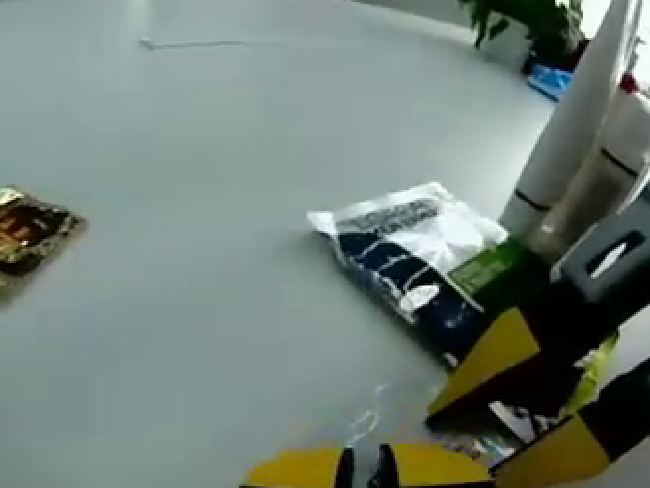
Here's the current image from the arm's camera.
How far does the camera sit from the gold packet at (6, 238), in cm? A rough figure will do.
16 cm
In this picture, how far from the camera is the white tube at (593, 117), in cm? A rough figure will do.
19 cm
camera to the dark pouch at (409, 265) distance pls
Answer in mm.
202 mm
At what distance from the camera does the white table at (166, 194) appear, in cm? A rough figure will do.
21 cm
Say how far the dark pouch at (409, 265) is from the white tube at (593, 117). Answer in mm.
132 mm
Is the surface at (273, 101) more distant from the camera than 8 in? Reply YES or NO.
YES
